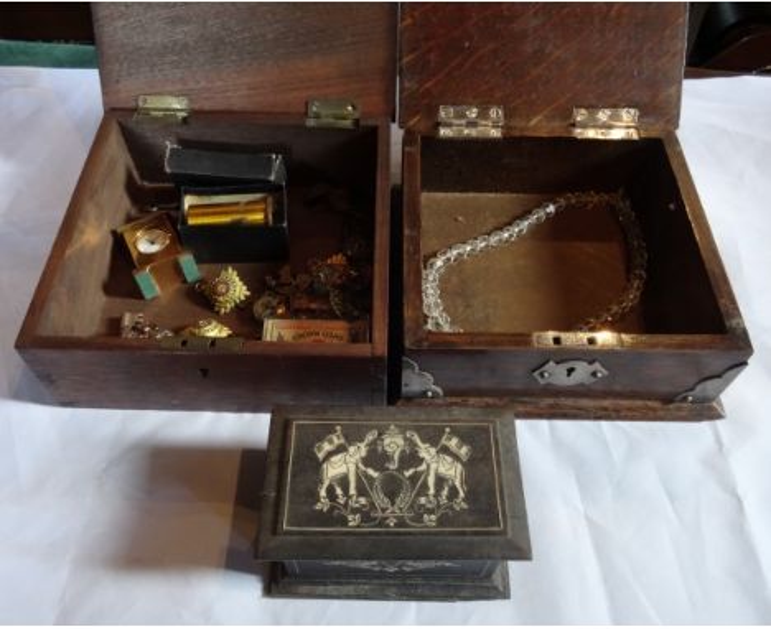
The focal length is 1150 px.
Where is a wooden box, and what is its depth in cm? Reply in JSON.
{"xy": [392, 503], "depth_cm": 71.1}
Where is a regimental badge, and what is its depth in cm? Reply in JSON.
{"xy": [224, 290], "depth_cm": 87.0}
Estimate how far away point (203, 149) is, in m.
0.922
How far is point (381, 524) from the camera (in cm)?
70.5
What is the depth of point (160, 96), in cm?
90.0
